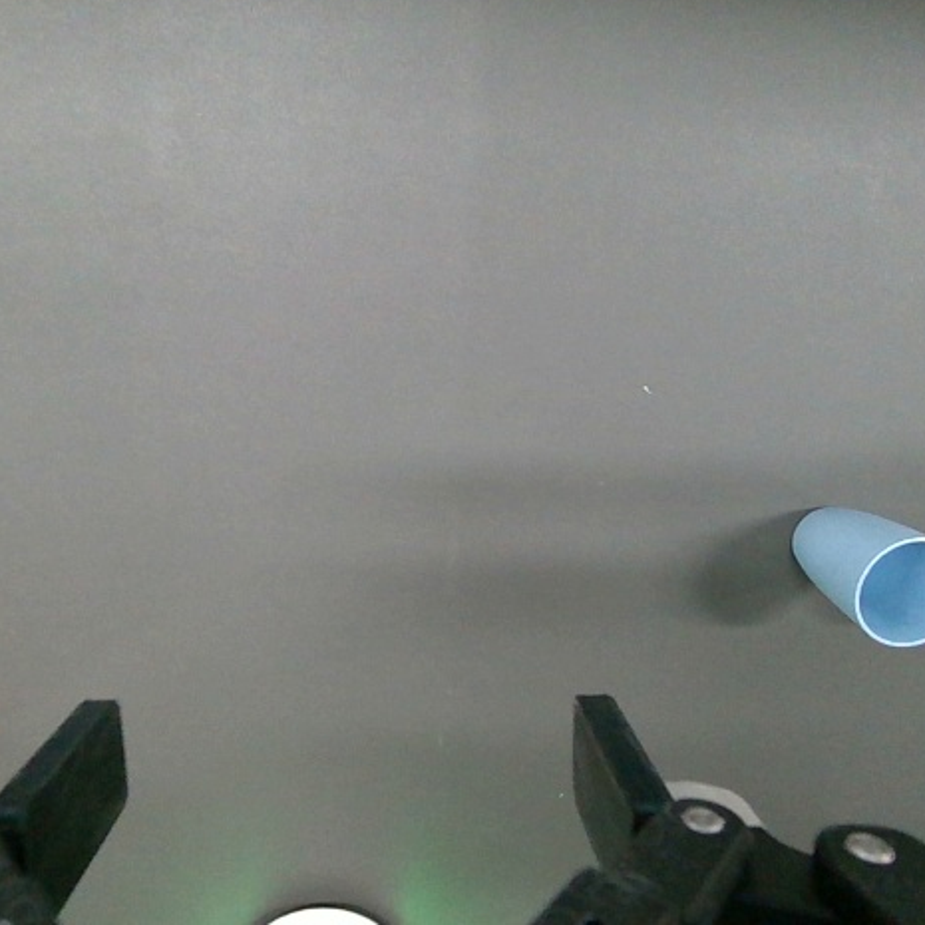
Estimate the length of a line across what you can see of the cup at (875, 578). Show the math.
Real span ≈ 8.0 cm
Edge pixels: (858, 623), (898, 523)
Apparent span = √((898 - 858)² + (623 - 523)²) = 108 px
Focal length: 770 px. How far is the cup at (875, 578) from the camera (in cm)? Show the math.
Distance = focal length × real span / apparent span = 770 × 8.0 / 108 = 57.0 cm
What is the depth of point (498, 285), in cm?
54.5
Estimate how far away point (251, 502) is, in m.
0.575
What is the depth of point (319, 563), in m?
0.590
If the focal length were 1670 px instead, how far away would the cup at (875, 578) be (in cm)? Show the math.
Distance = focal length × real span / apparent span = 1670 × 8.0 / 108 = 123.7 cm
